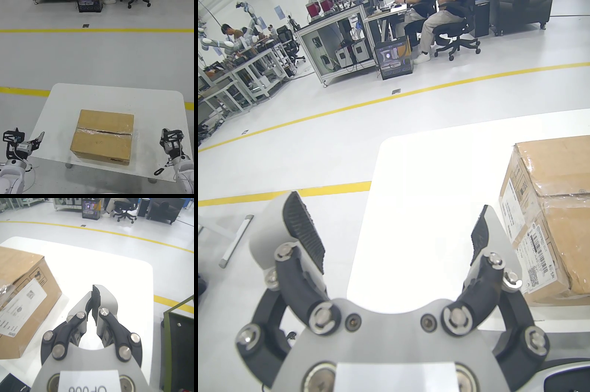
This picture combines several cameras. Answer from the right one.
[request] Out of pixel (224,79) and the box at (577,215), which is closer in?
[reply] the box at (577,215)
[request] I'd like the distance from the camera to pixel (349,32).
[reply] 2.95 m
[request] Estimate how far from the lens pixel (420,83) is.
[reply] 2.26 m
